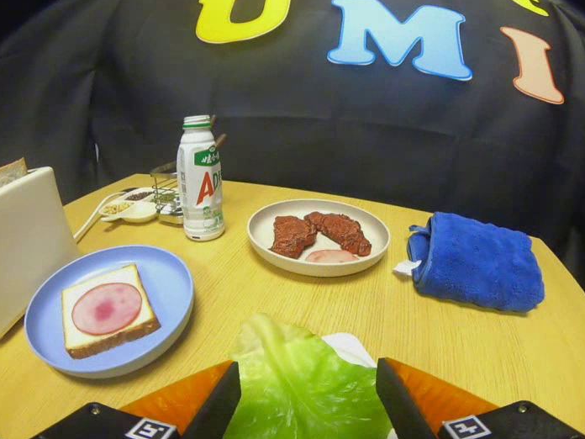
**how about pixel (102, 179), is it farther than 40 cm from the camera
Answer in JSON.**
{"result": true}

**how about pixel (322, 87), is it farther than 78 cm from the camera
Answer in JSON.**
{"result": false}

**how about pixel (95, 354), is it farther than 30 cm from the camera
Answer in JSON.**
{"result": false}

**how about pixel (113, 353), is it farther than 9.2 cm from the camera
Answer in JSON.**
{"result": true}

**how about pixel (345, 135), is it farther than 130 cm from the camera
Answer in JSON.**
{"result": false}

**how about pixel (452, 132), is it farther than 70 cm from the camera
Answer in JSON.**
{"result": false}

